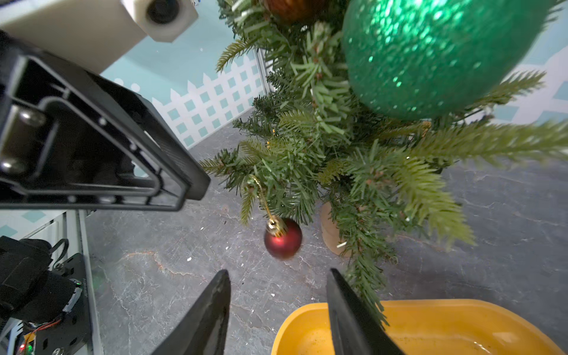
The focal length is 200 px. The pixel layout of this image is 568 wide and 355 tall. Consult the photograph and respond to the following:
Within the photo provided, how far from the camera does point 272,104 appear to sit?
24.8 centimetres

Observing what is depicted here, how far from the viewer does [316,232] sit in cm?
34.8

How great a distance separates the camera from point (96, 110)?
0.09 m

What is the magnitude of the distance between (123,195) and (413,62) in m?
0.14

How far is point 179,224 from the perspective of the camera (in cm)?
42.9

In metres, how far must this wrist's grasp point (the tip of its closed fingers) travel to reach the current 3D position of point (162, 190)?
0.08

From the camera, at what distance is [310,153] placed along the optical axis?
146 mm

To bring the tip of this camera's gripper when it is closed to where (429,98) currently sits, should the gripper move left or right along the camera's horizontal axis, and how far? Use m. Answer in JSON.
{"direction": "right", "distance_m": 0.049}

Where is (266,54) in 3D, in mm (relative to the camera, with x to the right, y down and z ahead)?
(-9, -75, 137)

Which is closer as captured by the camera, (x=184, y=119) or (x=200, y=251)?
(x=200, y=251)

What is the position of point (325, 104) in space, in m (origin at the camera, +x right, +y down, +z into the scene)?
(0.021, -0.029, 0.092)

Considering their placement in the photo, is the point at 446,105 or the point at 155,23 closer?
the point at 446,105

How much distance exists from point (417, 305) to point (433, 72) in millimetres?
232

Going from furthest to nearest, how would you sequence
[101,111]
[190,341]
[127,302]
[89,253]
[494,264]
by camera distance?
[89,253]
[127,302]
[494,264]
[101,111]
[190,341]

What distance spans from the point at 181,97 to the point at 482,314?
78.6 centimetres

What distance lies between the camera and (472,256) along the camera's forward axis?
0.28 m

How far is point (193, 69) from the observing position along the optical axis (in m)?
0.65

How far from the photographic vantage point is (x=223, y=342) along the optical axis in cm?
8.6

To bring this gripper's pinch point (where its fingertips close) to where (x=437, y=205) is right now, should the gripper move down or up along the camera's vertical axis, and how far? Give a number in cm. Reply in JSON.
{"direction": "up", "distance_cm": 3.5}

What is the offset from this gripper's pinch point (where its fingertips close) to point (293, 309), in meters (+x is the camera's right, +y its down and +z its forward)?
(0.019, 0.128, 0.180)

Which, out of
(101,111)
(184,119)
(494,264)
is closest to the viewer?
(101,111)

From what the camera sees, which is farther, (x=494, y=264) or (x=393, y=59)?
(x=494, y=264)

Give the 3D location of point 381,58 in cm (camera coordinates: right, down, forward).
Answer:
(3.3, -3.4, 6.4)

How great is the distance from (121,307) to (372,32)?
469 mm

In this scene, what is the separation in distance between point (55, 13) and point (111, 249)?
468mm

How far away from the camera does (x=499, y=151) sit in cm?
9.4

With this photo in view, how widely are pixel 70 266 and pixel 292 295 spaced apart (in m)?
0.46
